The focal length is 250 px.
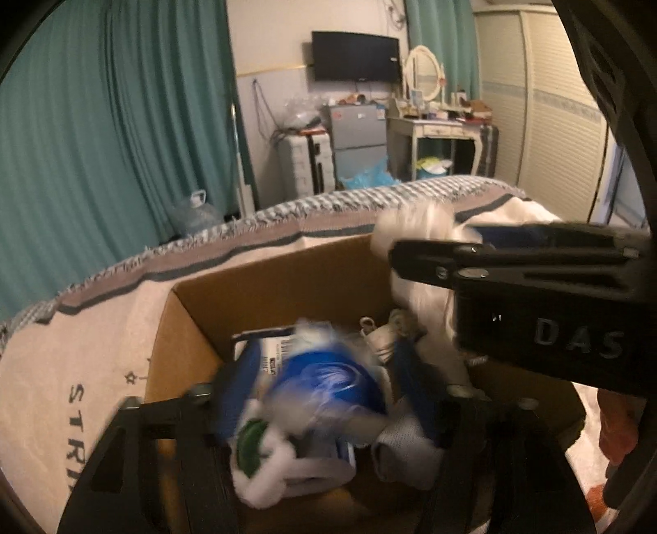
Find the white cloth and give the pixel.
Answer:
(415,226)

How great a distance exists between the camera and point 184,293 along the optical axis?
6.64 inches

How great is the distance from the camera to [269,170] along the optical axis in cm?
180.4

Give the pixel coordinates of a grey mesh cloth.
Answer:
(407, 452)

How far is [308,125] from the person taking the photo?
1381 mm

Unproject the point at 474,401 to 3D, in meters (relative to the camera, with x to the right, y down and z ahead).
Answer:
(0.049, 0.042, 0.066)

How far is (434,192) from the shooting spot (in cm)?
43.7

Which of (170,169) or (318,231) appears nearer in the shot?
(318,231)

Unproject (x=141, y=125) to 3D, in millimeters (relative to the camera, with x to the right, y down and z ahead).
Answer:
(-1350, -1101, 1234)

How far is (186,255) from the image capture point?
13.59 inches

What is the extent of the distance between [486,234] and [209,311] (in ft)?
0.649

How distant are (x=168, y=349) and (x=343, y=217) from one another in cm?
30.8

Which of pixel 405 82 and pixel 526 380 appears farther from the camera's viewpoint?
pixel 405 82

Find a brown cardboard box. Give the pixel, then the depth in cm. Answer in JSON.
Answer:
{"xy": [263, 284], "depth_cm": 18.1}

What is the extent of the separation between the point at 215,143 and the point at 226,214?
1.955 feet

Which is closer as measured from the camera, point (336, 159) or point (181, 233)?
point (336, 159)

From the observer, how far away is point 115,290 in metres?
0.299

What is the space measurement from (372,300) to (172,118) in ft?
6.499

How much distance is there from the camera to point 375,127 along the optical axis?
1.468 m

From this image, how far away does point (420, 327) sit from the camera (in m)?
0.216
